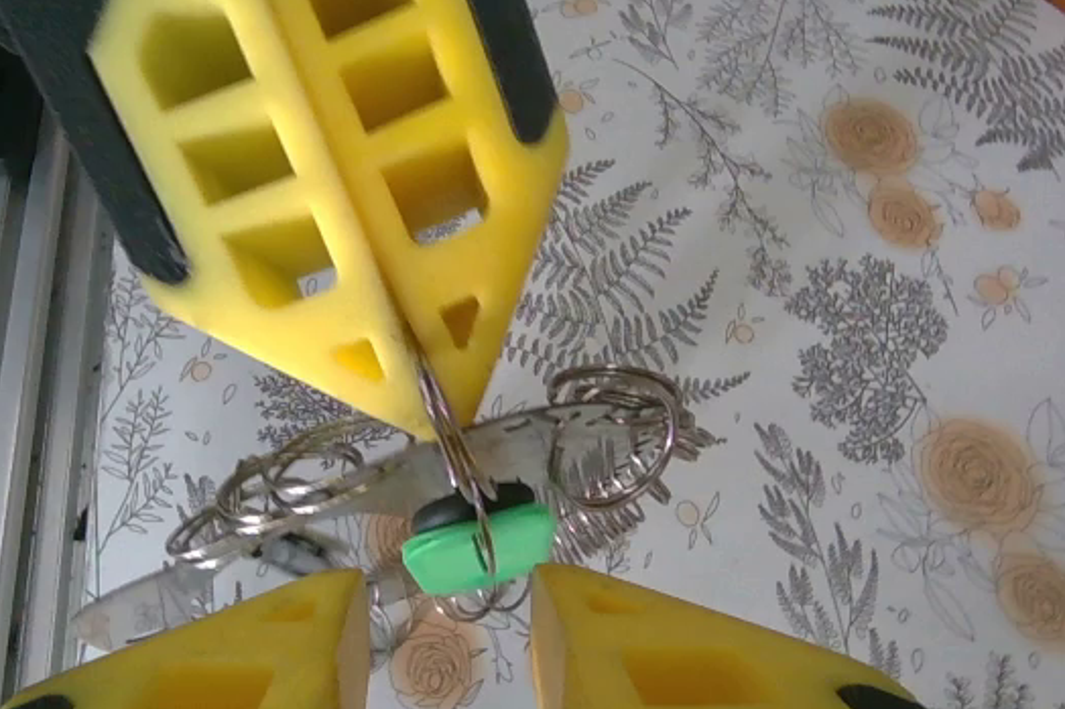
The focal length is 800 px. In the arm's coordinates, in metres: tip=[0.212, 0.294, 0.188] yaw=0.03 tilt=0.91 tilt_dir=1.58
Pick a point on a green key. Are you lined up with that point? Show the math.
Green key: pixel (442, 557)
Where the gripper would land if lowered vertically: (433, 669)
Error right in the image ≈ -0.002 m
Error up in the image ≈ 0.006 m
Image right, in the arm's axes = (cos(yaw), sin(yaw)) = (cos(0.03), sin(0.03)) = (1.000, 0.030)
Image up, in the arm's axes = (-sin(yaw), cos(yaw)) = (-0.030, 1.000)
Move = error right * image right + error up * image up = -0.002 * (1.000, 0.030) + 0.006 * (-0.030, 1.000) = (-0.002, 0.006) m
Goal = tip + move = (0.212, 0.294) + (-0.002, 0.006) = (0.210, 0.300) m
Length of the move = sqrt((-0.002)^2 + 0.006^2) = 0.006 m
Lined up (within 0.02 m)? 0.006 < 0.02, so yes
